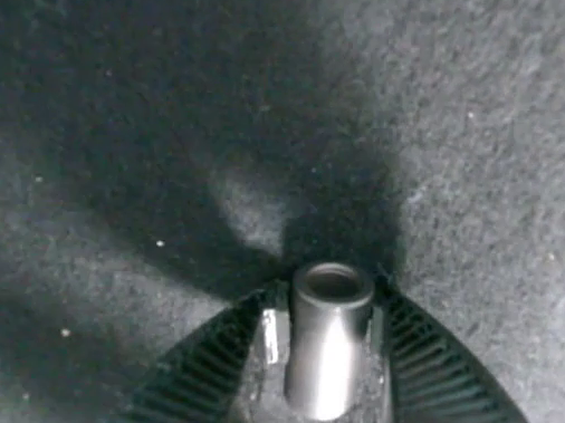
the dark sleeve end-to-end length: 4 cm.
